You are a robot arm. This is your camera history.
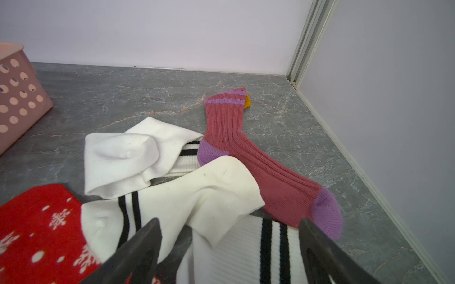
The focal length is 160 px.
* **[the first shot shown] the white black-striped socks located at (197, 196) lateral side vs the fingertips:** Left
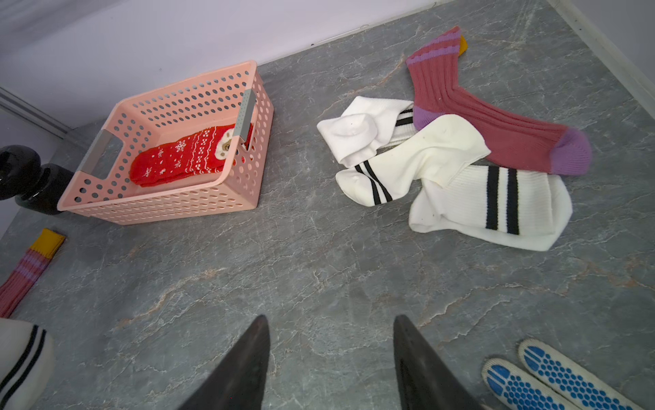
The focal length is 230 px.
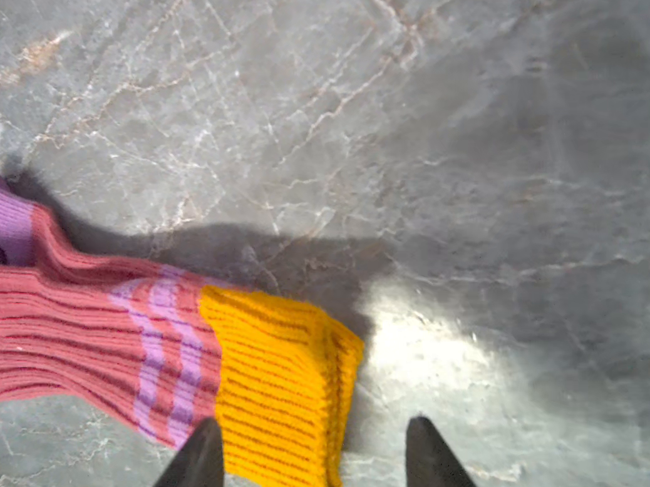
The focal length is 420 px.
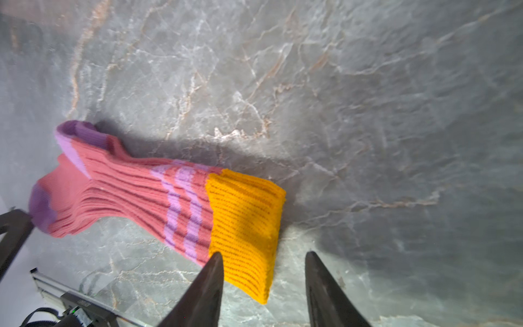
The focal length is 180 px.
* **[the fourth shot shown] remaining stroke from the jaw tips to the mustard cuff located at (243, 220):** 0.7 inches
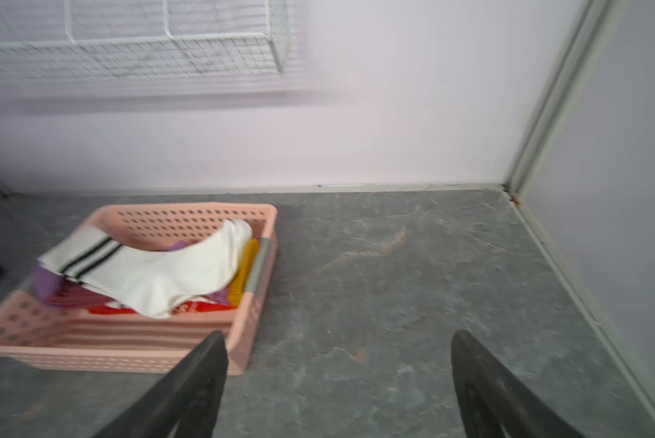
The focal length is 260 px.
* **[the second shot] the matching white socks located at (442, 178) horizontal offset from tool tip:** Right 5.0 inches
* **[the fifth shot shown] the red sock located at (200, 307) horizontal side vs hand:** Left
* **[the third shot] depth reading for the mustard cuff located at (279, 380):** 5.0 inches
